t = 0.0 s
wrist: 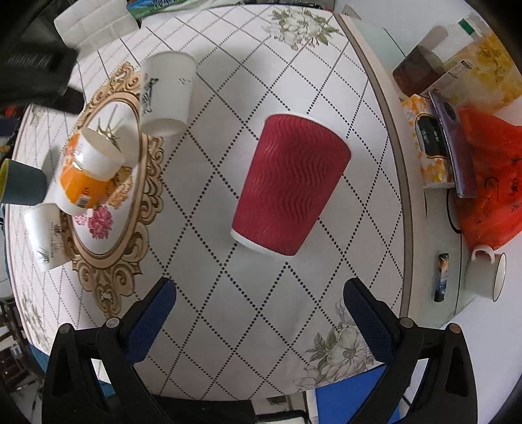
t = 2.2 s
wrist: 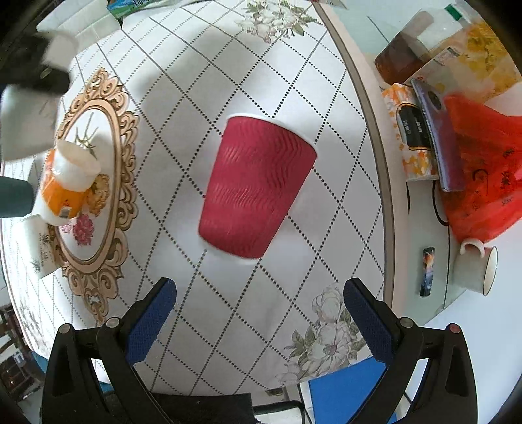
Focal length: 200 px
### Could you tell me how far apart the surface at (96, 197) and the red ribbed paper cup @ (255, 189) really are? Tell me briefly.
8.4in or so.

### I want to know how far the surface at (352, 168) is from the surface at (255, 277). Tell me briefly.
Somewhere around 6.8in.

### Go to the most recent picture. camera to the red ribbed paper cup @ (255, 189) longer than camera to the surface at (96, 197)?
No

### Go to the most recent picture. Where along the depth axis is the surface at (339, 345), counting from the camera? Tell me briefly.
9.0in.

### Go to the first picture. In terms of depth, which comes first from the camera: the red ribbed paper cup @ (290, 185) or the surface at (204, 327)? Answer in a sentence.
It looks like the red ribbed paper cup @ (290, 185) is nearer.

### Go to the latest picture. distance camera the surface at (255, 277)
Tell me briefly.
Around 8.4in.

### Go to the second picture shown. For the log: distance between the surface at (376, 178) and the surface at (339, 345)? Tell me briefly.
9.2in

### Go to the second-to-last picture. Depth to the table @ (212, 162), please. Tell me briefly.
Around 8.2in.

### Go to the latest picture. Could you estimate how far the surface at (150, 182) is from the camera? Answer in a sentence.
It's roughly 7.9in from the lens.

